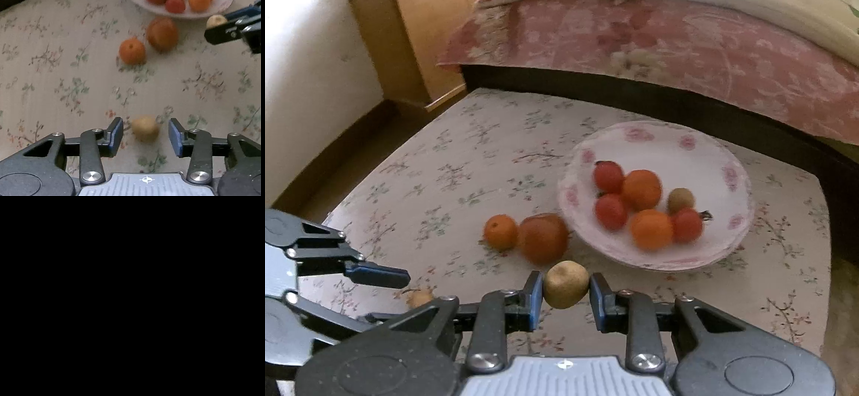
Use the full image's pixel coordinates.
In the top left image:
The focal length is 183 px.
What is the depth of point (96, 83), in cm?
21.8
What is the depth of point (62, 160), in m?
0.077
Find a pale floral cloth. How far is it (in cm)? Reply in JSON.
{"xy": [50, 61], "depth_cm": 23.5}
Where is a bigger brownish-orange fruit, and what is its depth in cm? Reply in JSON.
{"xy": [162, 33], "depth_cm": 21.3}
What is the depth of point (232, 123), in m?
0.191
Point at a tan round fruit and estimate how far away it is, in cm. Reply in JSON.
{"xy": [216, 20], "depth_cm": 17.6}
